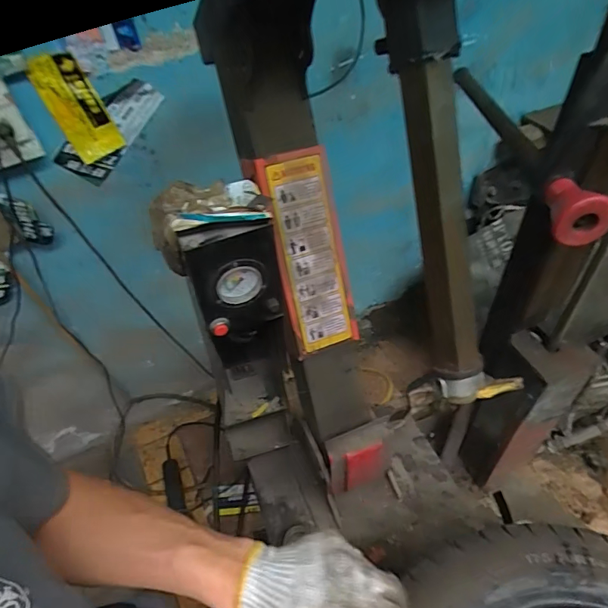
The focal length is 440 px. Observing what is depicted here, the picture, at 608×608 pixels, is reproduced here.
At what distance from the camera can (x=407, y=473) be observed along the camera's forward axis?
3.230 ft

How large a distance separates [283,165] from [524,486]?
3.254 ft

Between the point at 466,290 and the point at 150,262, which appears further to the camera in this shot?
the point at 150,262

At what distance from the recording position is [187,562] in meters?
0.385

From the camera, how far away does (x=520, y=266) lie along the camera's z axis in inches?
28.84

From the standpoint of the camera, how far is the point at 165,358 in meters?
1.416

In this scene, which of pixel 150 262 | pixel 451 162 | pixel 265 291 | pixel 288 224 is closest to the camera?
pixel 451 162

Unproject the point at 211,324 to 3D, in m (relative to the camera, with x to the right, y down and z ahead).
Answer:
(-0.129, 0.029, 0.616)

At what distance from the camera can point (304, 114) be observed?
0.620m

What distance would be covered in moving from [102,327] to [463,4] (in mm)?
1128

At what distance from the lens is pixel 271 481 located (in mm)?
1009

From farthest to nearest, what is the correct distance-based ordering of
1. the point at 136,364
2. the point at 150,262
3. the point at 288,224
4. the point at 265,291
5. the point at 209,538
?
the point at 136,364
the point at 150,262
the point at 288,224
the point at 265,291
the point at 209,538

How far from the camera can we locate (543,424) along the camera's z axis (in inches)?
36.95

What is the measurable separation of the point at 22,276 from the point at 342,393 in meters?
0.737

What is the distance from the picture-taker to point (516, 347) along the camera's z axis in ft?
2.611

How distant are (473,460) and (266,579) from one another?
34.36 inches

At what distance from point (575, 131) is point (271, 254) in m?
0.377

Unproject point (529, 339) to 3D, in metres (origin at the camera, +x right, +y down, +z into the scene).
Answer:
(0.409, 0.065, 0.804)

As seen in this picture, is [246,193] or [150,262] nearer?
[246,193]

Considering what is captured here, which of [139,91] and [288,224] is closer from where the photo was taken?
[288,224]

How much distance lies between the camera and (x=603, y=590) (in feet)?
1.721

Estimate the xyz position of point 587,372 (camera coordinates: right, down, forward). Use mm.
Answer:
(508, 123, 796)

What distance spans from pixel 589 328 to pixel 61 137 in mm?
1345
